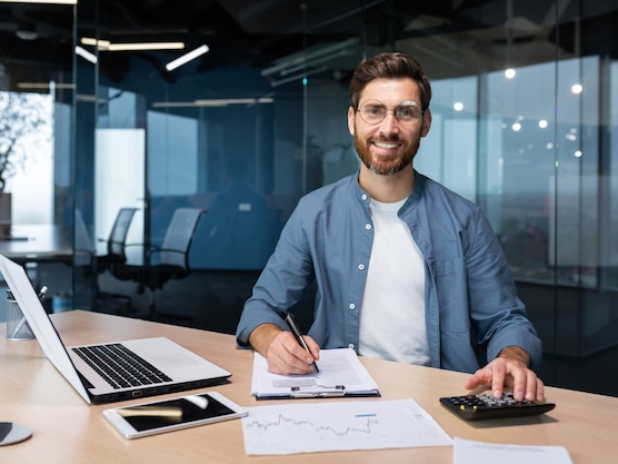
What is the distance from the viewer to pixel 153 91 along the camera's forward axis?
5.18 meters

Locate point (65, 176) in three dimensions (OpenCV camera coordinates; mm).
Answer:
(-1906, -434, 5346)

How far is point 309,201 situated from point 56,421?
1.11m

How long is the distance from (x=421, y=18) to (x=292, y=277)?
3.07 metres

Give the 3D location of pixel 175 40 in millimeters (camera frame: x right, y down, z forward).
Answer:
(-1021, -1458, 5205)

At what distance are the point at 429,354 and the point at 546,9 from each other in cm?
295

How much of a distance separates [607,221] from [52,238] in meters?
3.90

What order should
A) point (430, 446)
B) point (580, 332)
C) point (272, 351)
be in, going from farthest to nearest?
point (580, 332)
point (272, 351)
point (430, 446)

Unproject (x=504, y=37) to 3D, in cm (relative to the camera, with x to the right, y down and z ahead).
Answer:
(121, -121, 422)

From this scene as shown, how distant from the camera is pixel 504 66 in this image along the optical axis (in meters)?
4.21

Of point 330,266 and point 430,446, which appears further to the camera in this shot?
point 330,266

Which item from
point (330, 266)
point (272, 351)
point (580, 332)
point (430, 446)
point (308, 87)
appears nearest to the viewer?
point (430, 446)

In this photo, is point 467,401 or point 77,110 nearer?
point 467,401

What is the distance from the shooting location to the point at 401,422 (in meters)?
1.19

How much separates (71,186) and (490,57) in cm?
329

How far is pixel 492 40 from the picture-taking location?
426cm

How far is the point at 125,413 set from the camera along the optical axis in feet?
3.98

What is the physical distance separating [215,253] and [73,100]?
155 centimetres

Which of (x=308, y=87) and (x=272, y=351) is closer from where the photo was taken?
(x=272, y=351)

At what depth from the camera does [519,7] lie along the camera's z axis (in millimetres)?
4175

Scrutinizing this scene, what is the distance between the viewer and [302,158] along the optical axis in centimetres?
496

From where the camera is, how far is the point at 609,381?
13.2 feet

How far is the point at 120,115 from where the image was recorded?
511 centimetres
